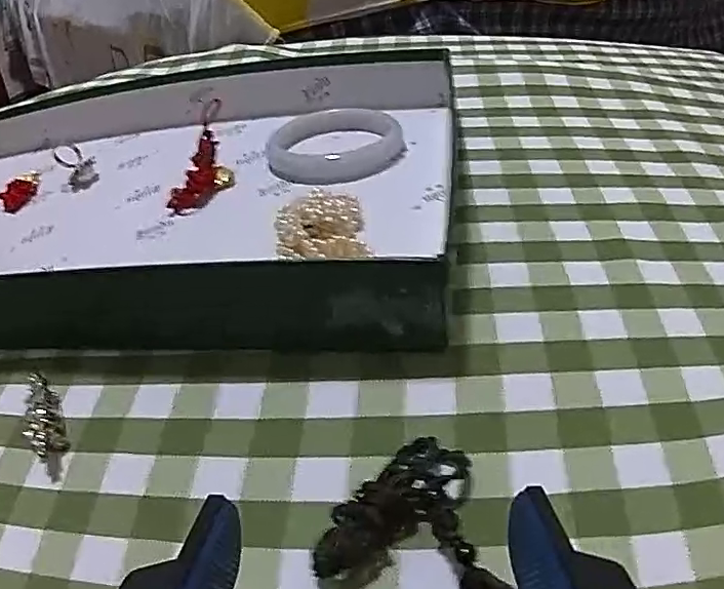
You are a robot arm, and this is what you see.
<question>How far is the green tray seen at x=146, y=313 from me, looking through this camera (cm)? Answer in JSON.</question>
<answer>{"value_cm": 19.8}</answer>
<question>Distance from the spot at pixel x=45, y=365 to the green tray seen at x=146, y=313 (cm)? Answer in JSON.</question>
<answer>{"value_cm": 5.1}</answer>
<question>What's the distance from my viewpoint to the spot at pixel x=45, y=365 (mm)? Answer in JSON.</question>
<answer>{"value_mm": 210}</answer>
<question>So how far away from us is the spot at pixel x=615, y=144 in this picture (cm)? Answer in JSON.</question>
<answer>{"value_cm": 30.5}</answer>
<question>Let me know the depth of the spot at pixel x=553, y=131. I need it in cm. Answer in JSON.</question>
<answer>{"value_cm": 31.9}</answer>
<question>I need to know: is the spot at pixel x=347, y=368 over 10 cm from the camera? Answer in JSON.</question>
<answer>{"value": true}</answer>
